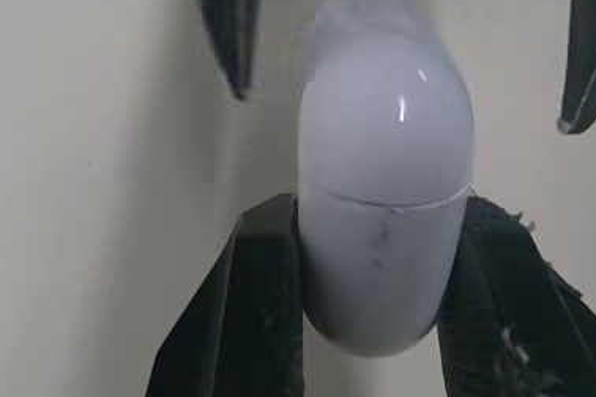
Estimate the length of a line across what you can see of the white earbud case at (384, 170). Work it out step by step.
True size ~ 2.0 cm
Endpoints: (298, 170), (472, 170)
Size in pixels = 472 - 298 = 174 px
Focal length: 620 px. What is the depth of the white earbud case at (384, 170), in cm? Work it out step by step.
Distance from the camera = focal length * true size / size in pixels = 620 * 2.0 / 174 = 7.1 cm
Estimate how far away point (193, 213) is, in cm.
17.1
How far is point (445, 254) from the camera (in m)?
0.072
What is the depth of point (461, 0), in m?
0.214
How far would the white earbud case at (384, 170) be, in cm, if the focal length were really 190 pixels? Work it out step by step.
Distance from the camera = focal length * true size / size in pixels = 190 * 2.0 / 174 = 2.2 cm
